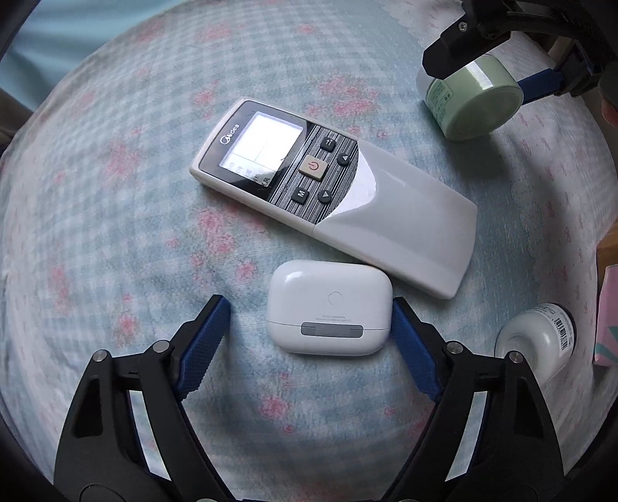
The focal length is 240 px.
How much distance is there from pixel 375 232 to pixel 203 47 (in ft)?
0.724

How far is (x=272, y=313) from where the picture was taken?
0.098 m

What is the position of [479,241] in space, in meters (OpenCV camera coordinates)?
(0.107, 0.003, 0.122)

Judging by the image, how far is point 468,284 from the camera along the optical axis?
0.117 meters

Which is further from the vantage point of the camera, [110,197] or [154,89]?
[154,89]

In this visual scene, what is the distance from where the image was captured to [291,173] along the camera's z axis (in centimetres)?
10.9

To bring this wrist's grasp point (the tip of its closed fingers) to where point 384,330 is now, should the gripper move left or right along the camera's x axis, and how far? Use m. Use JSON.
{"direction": "right", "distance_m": 0.034}

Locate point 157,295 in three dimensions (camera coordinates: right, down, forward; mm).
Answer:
(-84, 33, 110)

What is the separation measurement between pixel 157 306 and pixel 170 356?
0.184ft

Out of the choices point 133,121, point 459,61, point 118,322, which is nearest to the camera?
point 459,61

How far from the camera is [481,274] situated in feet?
0.387

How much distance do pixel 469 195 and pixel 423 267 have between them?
6.9 centimetres

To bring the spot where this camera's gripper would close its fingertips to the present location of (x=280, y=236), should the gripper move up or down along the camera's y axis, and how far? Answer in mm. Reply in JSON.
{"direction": "up", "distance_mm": 35}

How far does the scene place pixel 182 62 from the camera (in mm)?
148

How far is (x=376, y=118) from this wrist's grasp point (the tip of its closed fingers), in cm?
11.8

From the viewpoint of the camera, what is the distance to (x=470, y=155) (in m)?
0.133

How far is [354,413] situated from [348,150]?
0.139 meters

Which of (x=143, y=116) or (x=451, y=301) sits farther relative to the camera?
(x=143, y=116)

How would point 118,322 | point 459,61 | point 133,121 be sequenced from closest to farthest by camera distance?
point 459,61 → point 118,322 → point 133,121

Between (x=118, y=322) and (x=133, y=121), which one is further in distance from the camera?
(x=133, y=121)

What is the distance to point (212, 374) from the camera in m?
0.102

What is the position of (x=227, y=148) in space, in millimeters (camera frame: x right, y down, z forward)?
(-42, -45, 111)

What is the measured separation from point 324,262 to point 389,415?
0.319 feet

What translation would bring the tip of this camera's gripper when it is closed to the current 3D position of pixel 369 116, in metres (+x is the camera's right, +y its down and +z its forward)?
(0.039, -0.111, 0.004)

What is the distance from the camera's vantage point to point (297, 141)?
0.368 feet

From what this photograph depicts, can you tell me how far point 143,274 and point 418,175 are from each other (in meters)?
0.161

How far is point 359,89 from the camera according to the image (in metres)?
0.140
